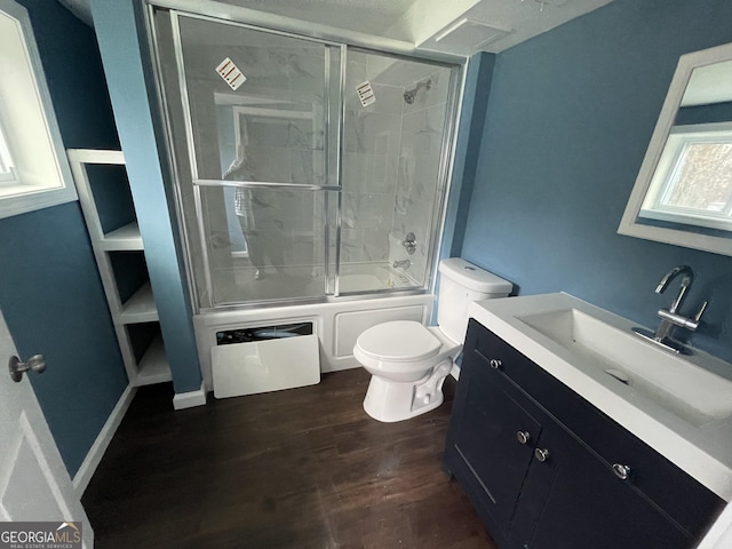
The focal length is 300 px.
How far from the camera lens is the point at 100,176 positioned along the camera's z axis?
1584 millimetres

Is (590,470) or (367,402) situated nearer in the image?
(590,470)

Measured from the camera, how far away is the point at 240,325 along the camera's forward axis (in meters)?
1.80

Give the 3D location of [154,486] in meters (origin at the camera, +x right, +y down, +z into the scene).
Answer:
(-0.94, 0.94, 1.32)

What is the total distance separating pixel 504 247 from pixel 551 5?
3.43 feet

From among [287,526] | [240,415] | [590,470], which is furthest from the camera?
[240,415]

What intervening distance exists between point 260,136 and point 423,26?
1202mm

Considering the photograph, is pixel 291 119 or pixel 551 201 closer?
pixel 551 201

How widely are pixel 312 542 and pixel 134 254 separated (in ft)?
6.24

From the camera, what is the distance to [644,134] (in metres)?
1.04

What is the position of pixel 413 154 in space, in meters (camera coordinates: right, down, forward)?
(0.37, -0.93, 2.30)

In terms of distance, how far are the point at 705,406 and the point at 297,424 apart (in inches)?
64.8

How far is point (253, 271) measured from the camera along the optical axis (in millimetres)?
2209

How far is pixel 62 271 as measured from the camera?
1269mm

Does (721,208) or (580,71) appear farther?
(580,71)

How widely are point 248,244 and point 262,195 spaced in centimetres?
39

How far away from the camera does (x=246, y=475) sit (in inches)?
54.7

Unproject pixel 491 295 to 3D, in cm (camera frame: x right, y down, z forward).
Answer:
(68, 11, 160)

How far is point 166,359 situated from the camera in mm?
1953

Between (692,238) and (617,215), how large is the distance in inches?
9.7

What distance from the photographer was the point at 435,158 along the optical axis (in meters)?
2.03

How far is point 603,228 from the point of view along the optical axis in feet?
3.91

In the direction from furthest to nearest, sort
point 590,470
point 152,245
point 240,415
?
point 240,415, point 152,245, point 590,470
